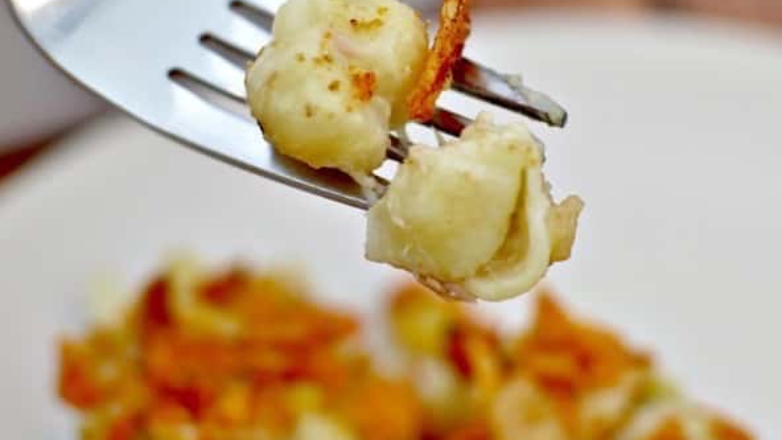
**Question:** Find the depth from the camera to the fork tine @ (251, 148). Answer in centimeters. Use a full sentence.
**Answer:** The z-distance from the camera to the fork tine @ (251, 148) is 26.9 cm.

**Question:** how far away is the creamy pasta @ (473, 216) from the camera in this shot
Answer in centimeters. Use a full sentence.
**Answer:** Measured from the camera, the creamy pasta @ (473, 216) is 24.6 cm away.

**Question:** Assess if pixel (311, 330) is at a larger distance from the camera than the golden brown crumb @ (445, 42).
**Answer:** yes

